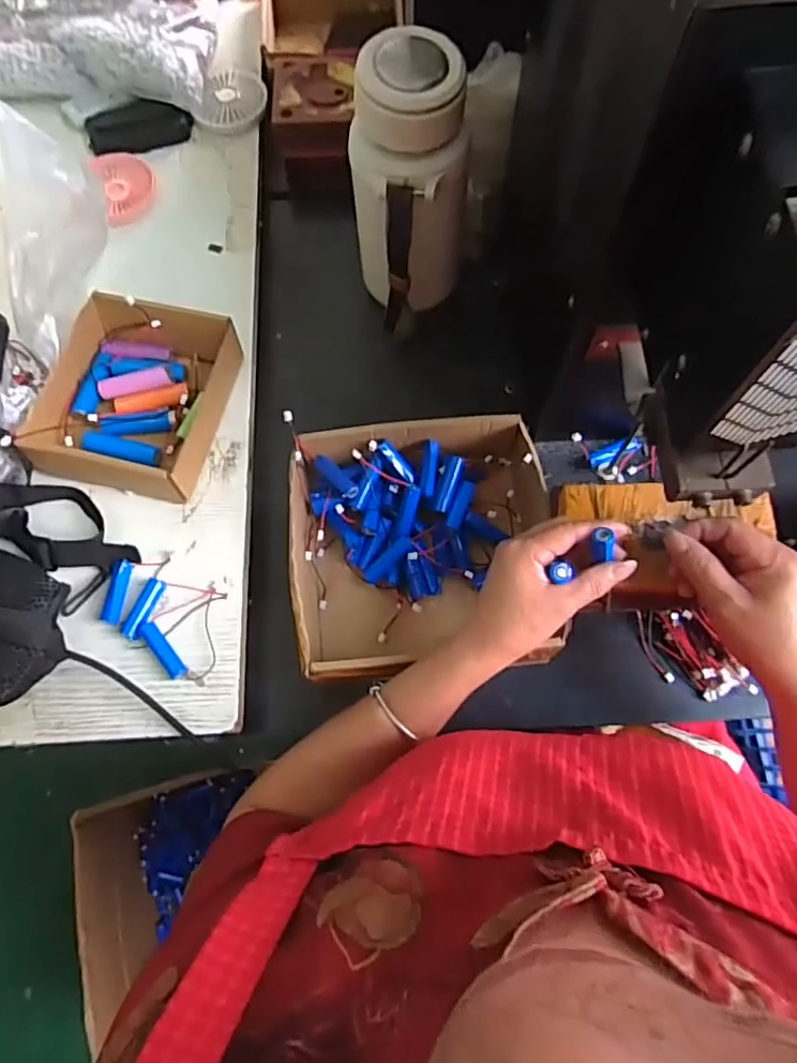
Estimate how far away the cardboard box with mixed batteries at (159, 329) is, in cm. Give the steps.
Opposite edges: (162, 304), (97, 486)
Physical size ≈ 16.8 cm
Size in the image = √((162 - 97)² + (486 - 304)²) = 193 px
Focal length ≈ 620 px
Depth = focal length × physical size / size in the image = 620 × 16.8 / 193 = 54.0 cm
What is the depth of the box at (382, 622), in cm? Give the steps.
Opposite edges: (394, 421), (393, 673)
Physical size ≈ 20.9 cm
Size in the image = √((394 - 393)² + (673 - 421)²) = 252 px
Depth = focal length × physical size / size in the image = 620 × 20.9 / 252 = 51.4 cm
